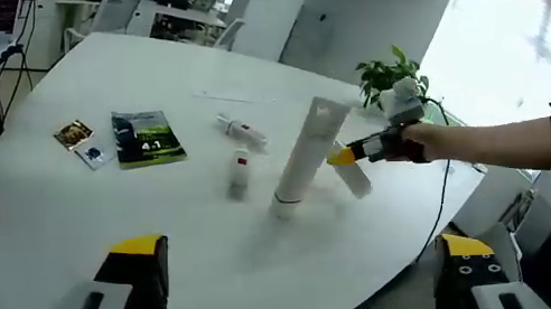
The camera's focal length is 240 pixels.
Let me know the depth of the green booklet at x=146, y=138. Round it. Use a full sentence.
Along the camera's viewing axis, the green booklet at x=146, y=138 is 35 cm out.
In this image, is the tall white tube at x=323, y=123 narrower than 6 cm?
yes
